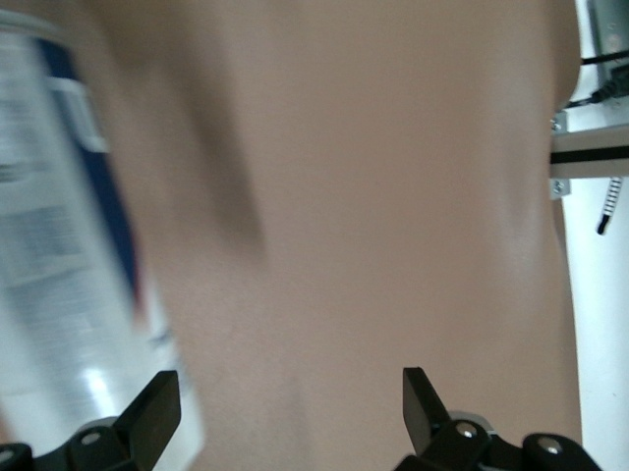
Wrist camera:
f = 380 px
(1) Say which is more distant from the camera: the can at pixel (59, 244) or the spot at (503, 351). Answer in a sentence.
Solution: That's the spot at (503, 351).
(2) Quick one: the spot at (135, 110) or the spot at (279, 406), which is farther out from the camera? Tell me briefly.
Solution: the spot at (279, 406)
(3) Compute the depth of the spot at (437, 309) in camera coordinates. Measure in cm. A rough figure will do. Tell me briefly.
Solution: Roughly 33 centimetres.
